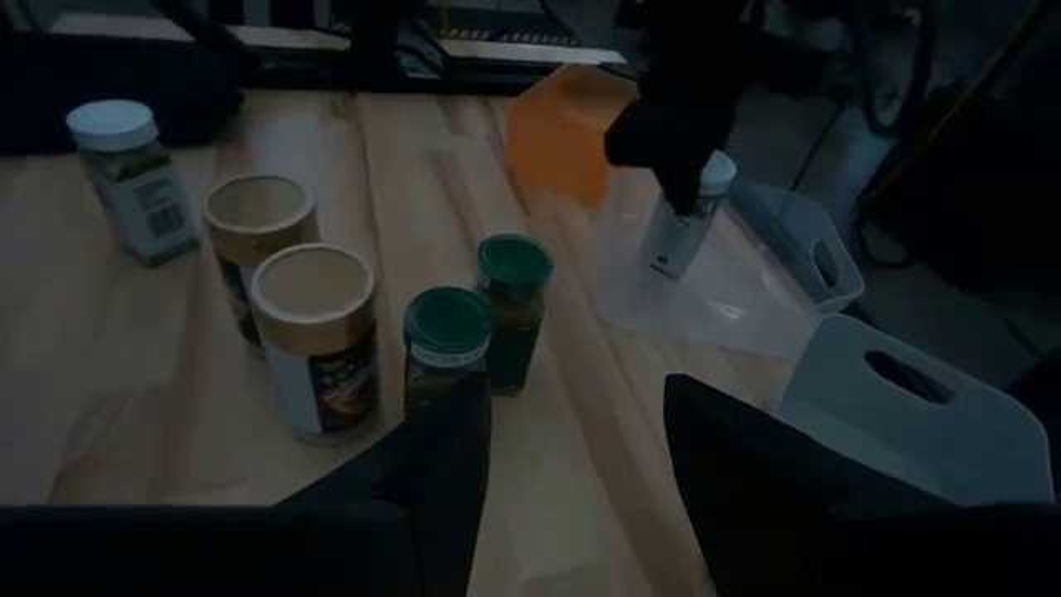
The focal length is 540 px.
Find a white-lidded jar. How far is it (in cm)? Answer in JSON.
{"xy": [126, 160], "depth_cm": 34.4}
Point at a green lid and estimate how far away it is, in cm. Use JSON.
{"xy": [448, 314], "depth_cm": 27.0}
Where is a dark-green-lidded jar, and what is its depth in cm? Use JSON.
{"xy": [514, 256], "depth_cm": 31.2}
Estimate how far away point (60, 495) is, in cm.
27.8
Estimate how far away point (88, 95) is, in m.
0.491
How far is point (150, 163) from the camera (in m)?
0.357
